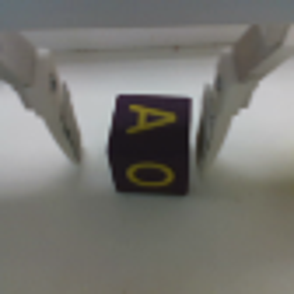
(1) In the real world, how wide is the purple block? [m] Reply in plain English.
Solution: The purple block is approximately 0.033 m in width.
(2) How much distance separates the camera from the purple block? [m] Reply in plain English.
Solution: The distance from the camera to the purple block is 0.157 m.
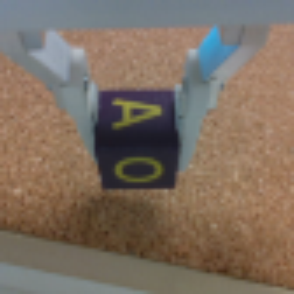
(3) How much distance separates the camera from the purple block? [m] Reply in plain English.
Solution: The distance from the camera to the purple block is 0.162 m.
